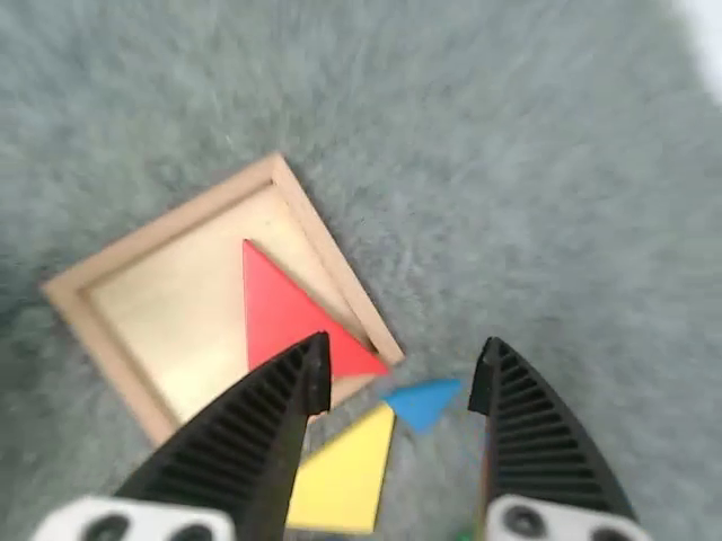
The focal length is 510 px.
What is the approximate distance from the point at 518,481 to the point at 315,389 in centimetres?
4.8

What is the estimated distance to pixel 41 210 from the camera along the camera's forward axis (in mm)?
236

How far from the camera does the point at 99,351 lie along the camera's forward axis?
23.6 centimetres

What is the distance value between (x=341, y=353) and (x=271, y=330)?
0.118 ft

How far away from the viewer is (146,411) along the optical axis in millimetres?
233

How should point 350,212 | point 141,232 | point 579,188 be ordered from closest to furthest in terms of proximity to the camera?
point 141,232 → point 350,212 → point 579,188

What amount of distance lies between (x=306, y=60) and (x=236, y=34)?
0.036 meters

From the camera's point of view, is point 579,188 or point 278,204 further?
point 579,188

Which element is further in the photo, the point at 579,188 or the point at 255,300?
the point at 579,188

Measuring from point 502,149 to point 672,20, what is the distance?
0.139m

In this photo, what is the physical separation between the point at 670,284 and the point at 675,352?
40mm

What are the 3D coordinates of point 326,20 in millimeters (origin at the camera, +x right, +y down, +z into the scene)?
(-15, -124, 263)

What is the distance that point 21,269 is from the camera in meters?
0.234

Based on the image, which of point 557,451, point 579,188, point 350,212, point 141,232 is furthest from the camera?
point 579,188

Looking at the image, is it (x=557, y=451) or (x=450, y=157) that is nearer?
(x=557, y=451)

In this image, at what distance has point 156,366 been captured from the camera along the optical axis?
237 millimetres

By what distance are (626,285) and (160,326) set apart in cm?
25.2

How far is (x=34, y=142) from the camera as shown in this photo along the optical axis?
236 mm

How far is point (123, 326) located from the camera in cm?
24.1

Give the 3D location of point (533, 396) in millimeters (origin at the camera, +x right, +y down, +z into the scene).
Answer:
(36, 27, 104)

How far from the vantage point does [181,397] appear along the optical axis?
0.781 feet

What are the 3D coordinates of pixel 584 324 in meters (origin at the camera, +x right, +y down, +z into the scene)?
(0.129, 0.034, 0.289)

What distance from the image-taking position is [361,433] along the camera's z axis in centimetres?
25.5
